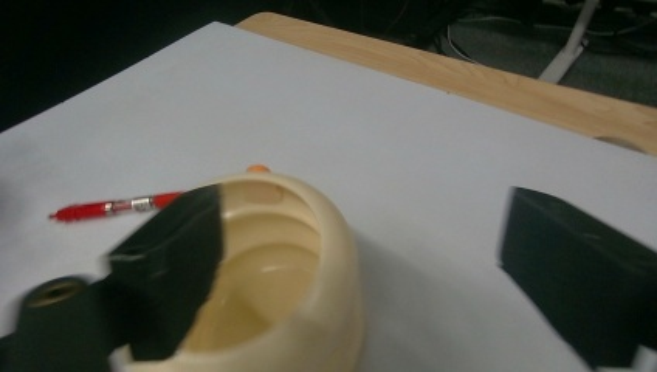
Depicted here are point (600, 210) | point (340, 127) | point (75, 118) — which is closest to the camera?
point (600, 210)

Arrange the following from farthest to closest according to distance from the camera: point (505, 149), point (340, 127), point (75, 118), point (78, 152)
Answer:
1. point (75, 118)
2. point (78, 152)
3. point (340, 127)
4. point (505, 149)

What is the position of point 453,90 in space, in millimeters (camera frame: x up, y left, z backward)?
(107, -141, -378)

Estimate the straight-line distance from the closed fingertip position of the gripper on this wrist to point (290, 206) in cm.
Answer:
5.4

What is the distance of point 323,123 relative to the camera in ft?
1.102

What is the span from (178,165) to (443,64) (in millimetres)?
328

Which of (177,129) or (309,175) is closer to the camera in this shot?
(309,175)

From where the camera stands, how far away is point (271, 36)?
0.518m

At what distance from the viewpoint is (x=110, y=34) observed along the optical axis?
533 millimetres

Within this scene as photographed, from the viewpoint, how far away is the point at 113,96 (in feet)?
1.387

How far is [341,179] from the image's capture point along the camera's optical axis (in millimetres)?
285

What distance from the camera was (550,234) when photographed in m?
0.072

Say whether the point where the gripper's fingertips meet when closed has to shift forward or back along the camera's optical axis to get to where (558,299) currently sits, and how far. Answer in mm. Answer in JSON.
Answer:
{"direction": "back", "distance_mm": 41}

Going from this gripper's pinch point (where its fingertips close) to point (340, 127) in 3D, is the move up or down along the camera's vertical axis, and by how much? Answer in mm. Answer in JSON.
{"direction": "up", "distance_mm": 63}

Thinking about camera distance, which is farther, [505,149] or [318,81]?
[318,81]

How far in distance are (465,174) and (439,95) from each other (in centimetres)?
10.9

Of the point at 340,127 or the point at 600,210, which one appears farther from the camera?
the point at 340,127

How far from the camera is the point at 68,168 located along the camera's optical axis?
0.340 m

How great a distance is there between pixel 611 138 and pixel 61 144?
55.6 cm

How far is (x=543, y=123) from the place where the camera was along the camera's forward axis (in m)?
0.300

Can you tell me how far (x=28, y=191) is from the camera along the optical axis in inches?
12.79

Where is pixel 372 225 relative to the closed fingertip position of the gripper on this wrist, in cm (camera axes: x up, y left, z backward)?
(-2.3, -2.4, -13.9)

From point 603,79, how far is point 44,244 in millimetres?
1723

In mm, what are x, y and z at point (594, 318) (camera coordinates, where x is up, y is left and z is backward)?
(-25, -50, -63)

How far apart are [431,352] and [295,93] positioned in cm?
28.7

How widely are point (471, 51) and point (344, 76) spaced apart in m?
1.434

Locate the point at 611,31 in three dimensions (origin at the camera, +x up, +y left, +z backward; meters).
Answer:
(0.668, -1.228, -1.452)
